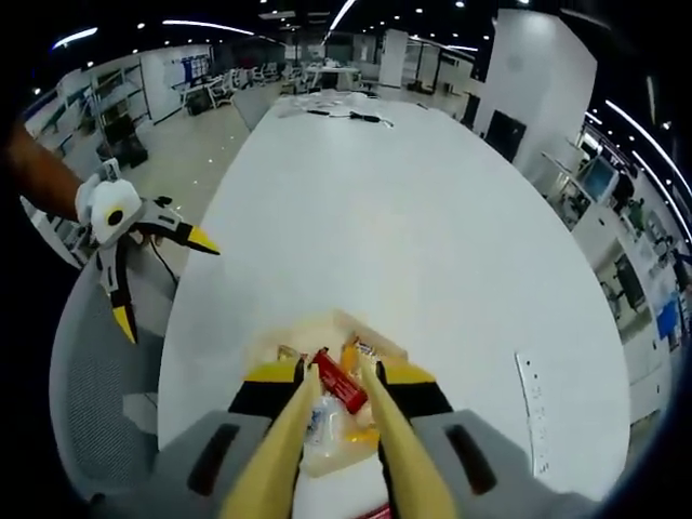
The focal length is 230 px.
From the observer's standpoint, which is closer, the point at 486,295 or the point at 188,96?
the point at 486,295

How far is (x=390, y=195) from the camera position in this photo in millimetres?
515

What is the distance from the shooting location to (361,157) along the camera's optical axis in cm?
63.2

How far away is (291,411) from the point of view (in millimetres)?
64

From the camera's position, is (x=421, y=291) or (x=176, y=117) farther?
(x=176, y=117)

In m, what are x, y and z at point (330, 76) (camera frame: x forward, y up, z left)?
(3.978, 4.294, 0.287)

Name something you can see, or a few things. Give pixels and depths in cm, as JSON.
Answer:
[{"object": "red bar", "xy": [344, 391], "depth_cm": 22.9}, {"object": "container", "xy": [324, 320], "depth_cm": 30.0}]

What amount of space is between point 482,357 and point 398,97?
5.220 metres

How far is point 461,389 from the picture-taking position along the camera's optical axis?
256mm

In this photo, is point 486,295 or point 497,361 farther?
point 486,295

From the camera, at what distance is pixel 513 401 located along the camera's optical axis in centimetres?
23.4

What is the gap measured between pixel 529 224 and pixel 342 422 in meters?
0.711

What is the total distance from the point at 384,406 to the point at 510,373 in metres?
0.353

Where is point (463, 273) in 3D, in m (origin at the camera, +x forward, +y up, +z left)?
(0.387, -0.021, -0.227)

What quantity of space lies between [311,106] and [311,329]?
1122 mm

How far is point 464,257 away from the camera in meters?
0.410

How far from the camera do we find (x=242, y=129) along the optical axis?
304.5 centimetres

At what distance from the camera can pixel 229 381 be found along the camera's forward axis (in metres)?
0.248
